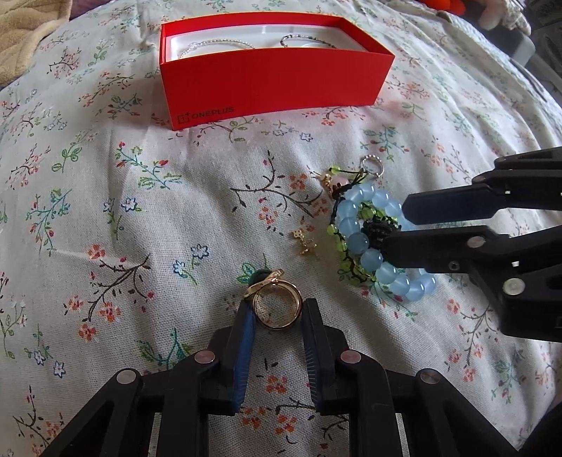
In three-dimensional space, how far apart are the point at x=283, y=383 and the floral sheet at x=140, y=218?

11.1 centimetres

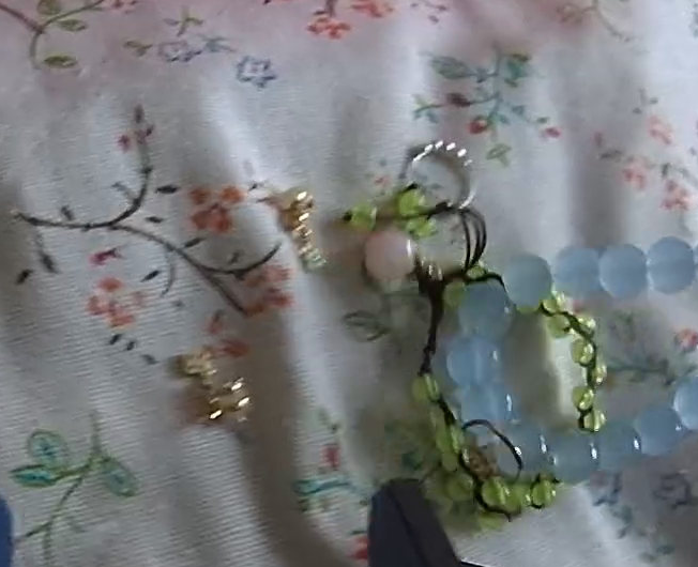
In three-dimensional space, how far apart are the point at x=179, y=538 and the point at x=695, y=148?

18.7 centimetres

